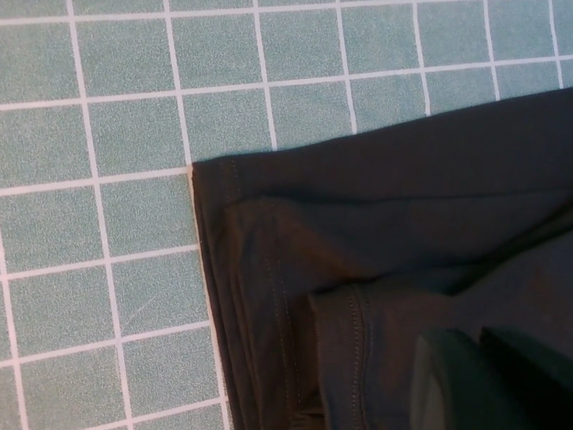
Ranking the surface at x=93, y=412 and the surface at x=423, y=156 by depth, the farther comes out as the surface at x=423, y=156.
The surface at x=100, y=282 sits 300 mm from the camera.
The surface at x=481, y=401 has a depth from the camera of 93 mm.
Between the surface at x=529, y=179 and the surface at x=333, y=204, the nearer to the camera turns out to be the surface at x=333, y=204.
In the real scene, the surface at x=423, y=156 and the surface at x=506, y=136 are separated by 56 mm, point to point.
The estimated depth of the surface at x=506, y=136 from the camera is 382 mm.
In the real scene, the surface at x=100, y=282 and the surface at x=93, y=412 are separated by 62 mm, point to point.
